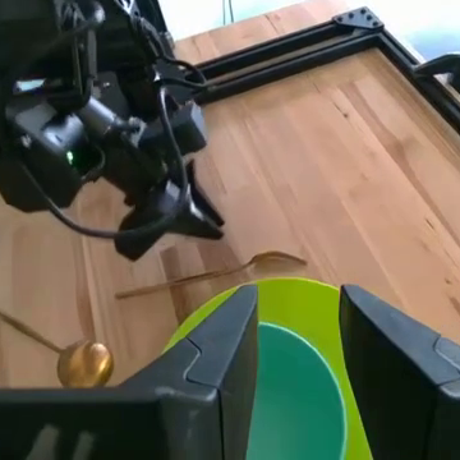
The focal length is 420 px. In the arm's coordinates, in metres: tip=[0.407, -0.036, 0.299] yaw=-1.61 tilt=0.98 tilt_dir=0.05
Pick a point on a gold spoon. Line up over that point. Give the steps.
Gold spoon: pixel (84, 358)
Going straight down, the gripper lands at: (321, 444)
Gap right in the picture ~ -0.234 m
Gap up in the picture ~ 0.089 m
Picture right, in the arm's axes = (cos(yaw), sin(yaw)) = (cos(-1.61), sin(-1.61)) = (-0.039, -0.999)
Picture up, in the arm's axes = (-sin(yaw), cos(yaw)) = (0.999, -0.039)
Move = gap right * picture right + gap up * picture up = -0.234 * (-0.039, -0.999) + 0.089 * (0.999, -0.039) = (0.098, 0.230) m
New position = tip + move = (0.407, -0.036) + (0.098, 0.230) = (0.505, 0.194) m
Distance to move = sqrt(0.098**2 + 0.230**2) = 0.250 m
Lined up already (within 0.02 m)? 0.250 >= 0.02, so no
